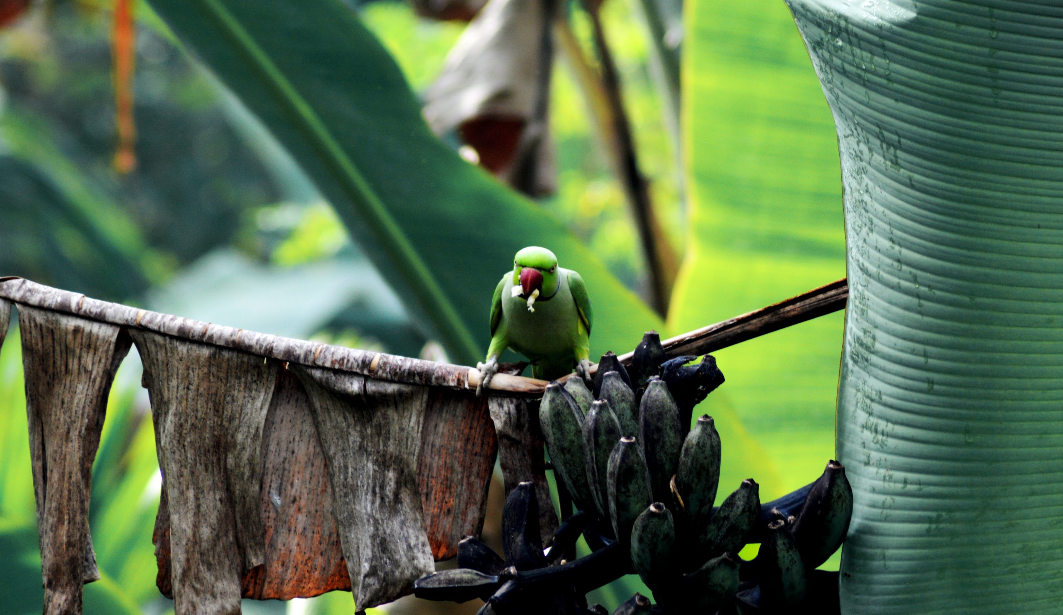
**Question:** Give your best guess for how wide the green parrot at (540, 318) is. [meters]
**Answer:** approximately 0.12 meters

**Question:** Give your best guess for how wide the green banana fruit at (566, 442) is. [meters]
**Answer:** approximately 0.04 meters

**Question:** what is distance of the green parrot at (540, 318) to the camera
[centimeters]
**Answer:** approximately 133 centimeters

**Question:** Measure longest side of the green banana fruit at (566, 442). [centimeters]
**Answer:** approximately 14 centimeters

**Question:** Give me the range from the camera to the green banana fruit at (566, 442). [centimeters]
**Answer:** approximately 120 centimeters

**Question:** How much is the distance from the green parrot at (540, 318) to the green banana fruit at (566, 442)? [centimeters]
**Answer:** approximately 19 centimeters

